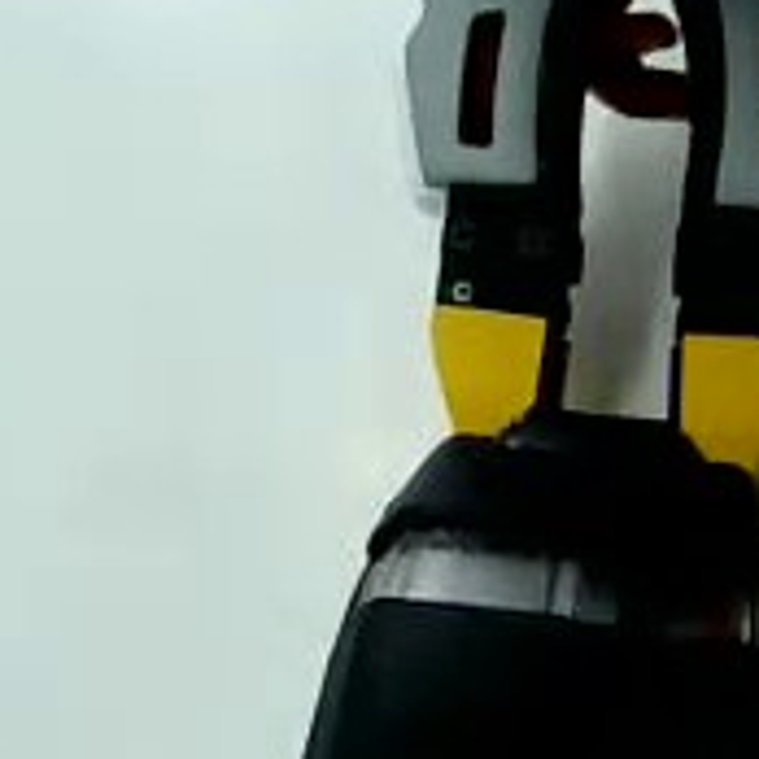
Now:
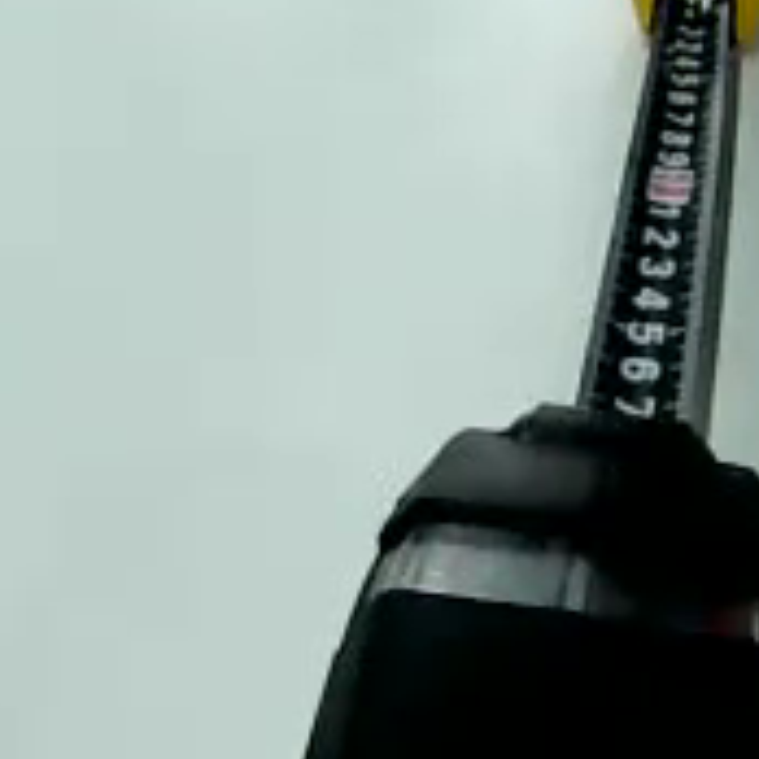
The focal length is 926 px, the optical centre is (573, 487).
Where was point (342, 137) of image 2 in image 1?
[310, 154]
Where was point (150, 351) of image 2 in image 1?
[127, 372]
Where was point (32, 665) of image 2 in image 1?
[20, 686]
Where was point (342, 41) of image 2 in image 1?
[308, 60]
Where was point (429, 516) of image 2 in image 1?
moved
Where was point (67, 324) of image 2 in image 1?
[44, 349]
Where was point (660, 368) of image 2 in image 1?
moved
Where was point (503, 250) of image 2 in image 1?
hidden
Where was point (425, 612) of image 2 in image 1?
moved
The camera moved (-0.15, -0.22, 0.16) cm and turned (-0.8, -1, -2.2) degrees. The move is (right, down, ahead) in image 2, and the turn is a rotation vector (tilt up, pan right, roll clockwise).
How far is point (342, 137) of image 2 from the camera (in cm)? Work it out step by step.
Same point in image 1: (310, 154)
Lens distortion: too large to triangulate
Depth ≈ 25.4 cm
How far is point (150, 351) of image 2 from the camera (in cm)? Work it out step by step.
Same point in image 1: (127, 372)
Lens distortion: too large to triangulate
Depth ≈ 21.1 cm
